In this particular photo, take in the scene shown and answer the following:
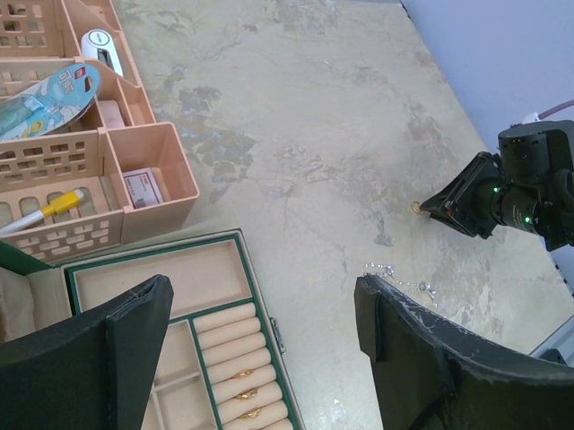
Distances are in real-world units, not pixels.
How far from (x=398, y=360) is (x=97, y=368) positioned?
0.076 m

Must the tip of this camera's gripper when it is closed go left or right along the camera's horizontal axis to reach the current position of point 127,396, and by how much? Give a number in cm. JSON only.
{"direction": "left", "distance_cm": 3.7}

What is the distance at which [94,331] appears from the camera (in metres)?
0.088

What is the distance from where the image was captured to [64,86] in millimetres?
351

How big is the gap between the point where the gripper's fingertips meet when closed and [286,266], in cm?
32.4

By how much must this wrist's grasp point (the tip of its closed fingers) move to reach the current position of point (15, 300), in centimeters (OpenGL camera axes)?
(-17.9, -3.2, -11.4)

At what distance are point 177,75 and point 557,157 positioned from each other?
45.4cm

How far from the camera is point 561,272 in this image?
28.61 inches

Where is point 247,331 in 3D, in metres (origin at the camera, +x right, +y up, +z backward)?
(-0.037, -0.110, -0.364)

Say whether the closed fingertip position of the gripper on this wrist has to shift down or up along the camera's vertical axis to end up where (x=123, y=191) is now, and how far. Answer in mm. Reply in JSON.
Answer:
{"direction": "up", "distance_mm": 47}

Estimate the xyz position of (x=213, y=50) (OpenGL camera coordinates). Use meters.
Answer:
(-0.107, 0.237, -0.555)

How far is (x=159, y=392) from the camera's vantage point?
12.83 inches

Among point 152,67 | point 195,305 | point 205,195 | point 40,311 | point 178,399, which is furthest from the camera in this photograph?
point 152,67

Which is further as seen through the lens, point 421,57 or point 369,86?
point 421,57

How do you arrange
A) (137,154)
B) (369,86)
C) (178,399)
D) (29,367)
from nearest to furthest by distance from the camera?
(29,367)
(178,399)
(137,154)
(369,86)

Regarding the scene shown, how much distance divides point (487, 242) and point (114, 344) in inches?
26.24

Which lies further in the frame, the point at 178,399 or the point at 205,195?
the point at 205,195

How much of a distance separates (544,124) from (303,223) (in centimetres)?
28.6

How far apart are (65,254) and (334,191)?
1.118ft

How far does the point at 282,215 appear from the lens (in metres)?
0.495

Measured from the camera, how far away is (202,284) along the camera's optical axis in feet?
1.243

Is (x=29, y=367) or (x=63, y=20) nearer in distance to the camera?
(x=29, y=367)

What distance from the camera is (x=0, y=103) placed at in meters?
0.337

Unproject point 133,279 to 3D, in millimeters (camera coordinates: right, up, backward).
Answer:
(-142, -60, -354)

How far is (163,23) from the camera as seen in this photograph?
537mm

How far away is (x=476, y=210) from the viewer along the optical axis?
1.637ft

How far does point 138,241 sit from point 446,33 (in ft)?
2.514
